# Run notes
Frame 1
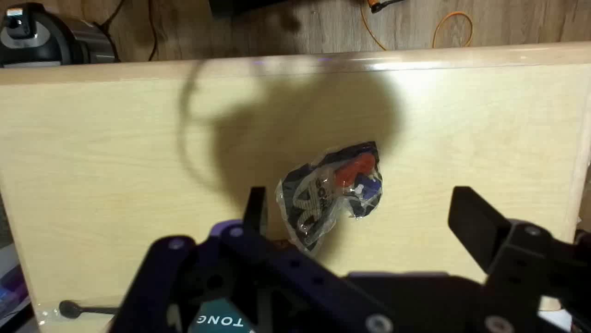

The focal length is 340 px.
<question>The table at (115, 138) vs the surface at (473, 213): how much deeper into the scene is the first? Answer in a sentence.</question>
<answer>The depth of the table at (115, 138) minus the depth of the surface at (473, 213) comes out to 39.2 cm.</answer>
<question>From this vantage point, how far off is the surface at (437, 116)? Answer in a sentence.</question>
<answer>The camera is separated from the surface at (437, 116) by 44.8 cm.</answer>
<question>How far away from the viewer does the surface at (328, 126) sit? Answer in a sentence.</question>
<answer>Looking through the camera, the surface at (328, 126) is about 47.3 cm away.</answer>
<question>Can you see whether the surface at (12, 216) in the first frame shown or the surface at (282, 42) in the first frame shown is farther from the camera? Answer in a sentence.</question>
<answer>Between the surface at (12, 216) in the first frame shown and the surface at (282, 42) in the first frame shown, the greater distance from the camera belongs to the surface at (282, 42) in the first frame shown.</answer>
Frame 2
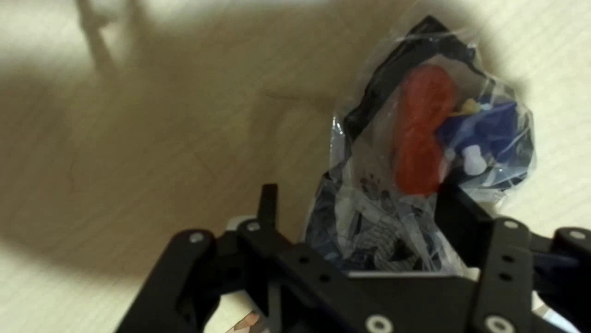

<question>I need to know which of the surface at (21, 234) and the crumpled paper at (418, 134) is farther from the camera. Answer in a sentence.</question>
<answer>Comparing how far the surface at (21, 234) and the crumpled paper at (418, 134) are from the camera, the farther is the surface at (21, 234).</answer>
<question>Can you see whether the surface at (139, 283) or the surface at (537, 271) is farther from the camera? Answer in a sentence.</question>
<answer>Between the surface at (139, 283) and the surface at (537, 271), the greater distance from the camera belongs to the surface at (139, 283).</answer>
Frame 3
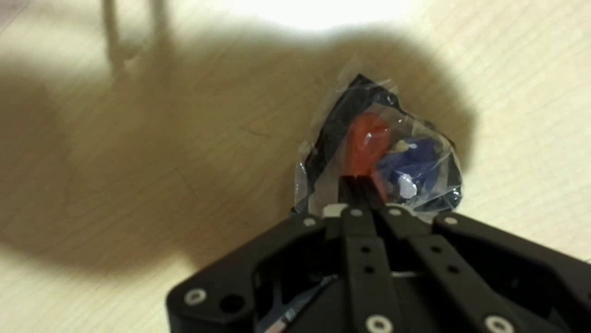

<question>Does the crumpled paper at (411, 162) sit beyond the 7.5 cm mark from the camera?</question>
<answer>Yes.</answer>
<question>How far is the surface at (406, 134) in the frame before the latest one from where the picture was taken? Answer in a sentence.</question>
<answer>Measured from the camera, the surface at (406, 134) in the frame before the latest one is 14.6 cm away.</answer>
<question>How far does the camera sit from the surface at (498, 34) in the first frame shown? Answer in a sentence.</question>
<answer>The distance between the camera and the surface at (498, 34) in the first frame shown comes out to 111.0 cm.</answer>
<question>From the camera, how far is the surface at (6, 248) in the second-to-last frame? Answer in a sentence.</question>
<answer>Seen from the camera, the surface at (6, 248) in the second-to-last frame lies at a depth of 25.4 cm.</answer>
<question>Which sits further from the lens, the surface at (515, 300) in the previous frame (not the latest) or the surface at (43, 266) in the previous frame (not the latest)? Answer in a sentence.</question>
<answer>Of the two, the surface at (43, 266) in the previous frame (not the latest) and the surface at (515, 300) in the previous frame (not the latest), the farther is the surface at (43, 266) in the previous frame (not the latest).</answer>
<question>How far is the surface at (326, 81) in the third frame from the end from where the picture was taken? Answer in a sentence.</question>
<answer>The depth of the surface at (326, 81) in the third frame from the end is 45.6 cm.</answer>
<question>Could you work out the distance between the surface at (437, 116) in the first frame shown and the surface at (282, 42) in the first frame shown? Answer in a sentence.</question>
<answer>Measured in 3D, the distance from the surface at (437, 116) in the first frame shown to the surface at (282, 42) in the first frame shown is 87.6 cm.</answer>
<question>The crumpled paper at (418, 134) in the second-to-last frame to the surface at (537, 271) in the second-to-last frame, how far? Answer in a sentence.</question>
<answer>The direct distance between the crumpled paper at (418, 134) in the second-to-last frame and the surface at (537, 271) in the second-to-last frame works out to 6.5 cm.</answer>
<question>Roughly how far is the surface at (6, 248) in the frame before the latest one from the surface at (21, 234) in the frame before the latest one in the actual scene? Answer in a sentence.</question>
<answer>From the surface at (6, 248) in the frame before the latest one to the surface at (21, 234) in the frame before the latest one it is 2.1 cm.</answer>
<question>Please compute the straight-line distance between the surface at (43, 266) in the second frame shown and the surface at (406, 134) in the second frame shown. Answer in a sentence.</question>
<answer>The surface at (406, 134) in the second frame shown lies at a distance from the surface at (43, 266) in the second frame shown of about 27.9 cm.</answer>
